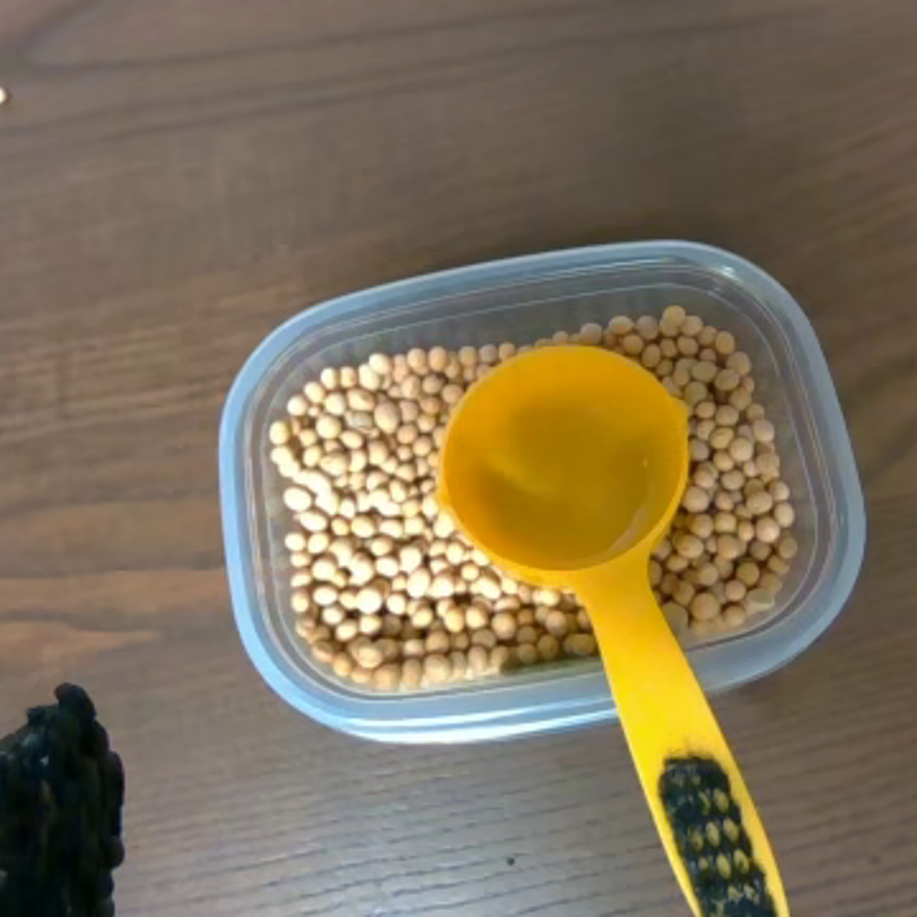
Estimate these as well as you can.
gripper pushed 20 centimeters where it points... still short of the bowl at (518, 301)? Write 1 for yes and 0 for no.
0
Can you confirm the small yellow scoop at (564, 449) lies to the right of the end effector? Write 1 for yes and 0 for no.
1
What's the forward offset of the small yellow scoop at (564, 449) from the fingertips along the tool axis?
Close to 5.6 inches.
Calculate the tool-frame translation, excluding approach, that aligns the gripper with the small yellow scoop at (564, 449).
You'd move 0.7 inches right and 1.0 inches down.
